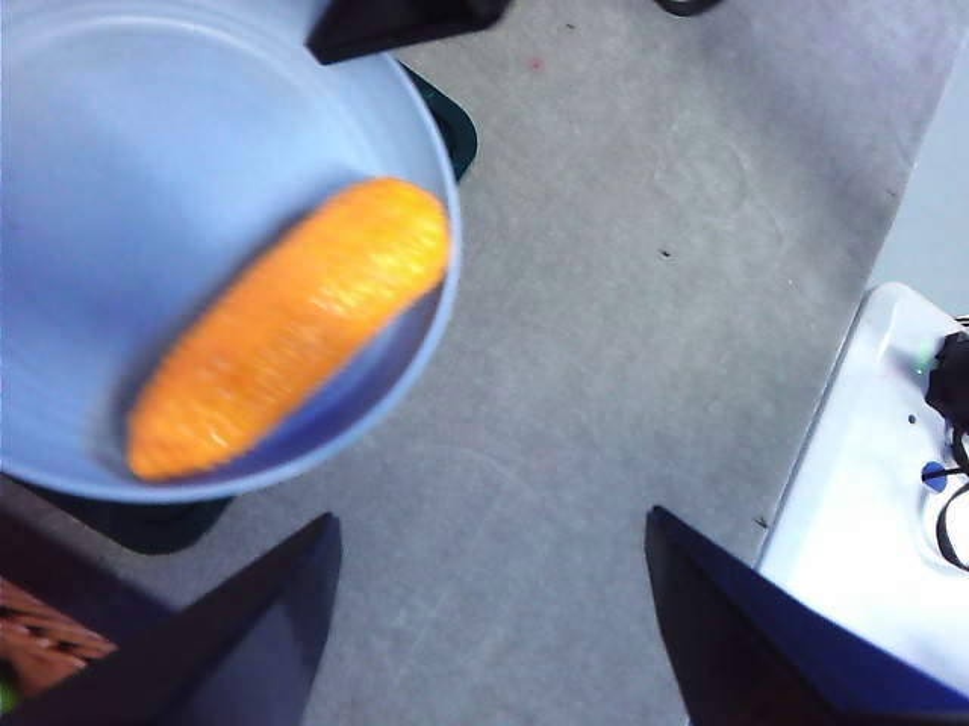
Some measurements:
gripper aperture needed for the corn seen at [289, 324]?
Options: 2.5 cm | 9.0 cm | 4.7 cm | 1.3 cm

4.7 cm

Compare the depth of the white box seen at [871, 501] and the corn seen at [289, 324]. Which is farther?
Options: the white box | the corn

the white box

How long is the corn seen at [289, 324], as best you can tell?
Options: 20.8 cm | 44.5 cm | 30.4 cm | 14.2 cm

14.2 cm

